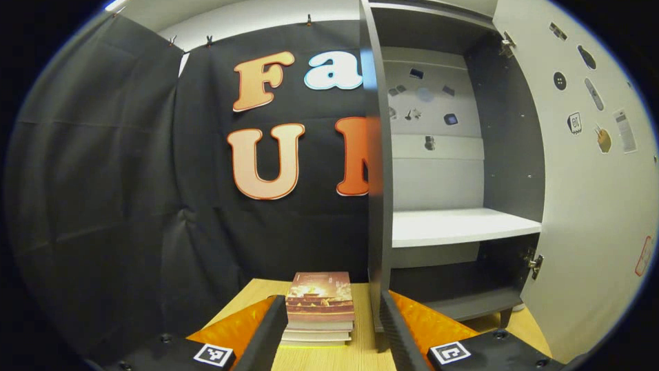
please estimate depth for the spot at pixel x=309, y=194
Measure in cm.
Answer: 77.2 cm
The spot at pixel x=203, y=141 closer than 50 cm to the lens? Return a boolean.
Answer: False
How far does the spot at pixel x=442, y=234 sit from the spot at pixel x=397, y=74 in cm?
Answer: 56.5 cm
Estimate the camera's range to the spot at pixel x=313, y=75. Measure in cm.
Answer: 77.5 cm
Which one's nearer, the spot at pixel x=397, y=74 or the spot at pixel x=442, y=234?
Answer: The spot at pixel x=442, y=234
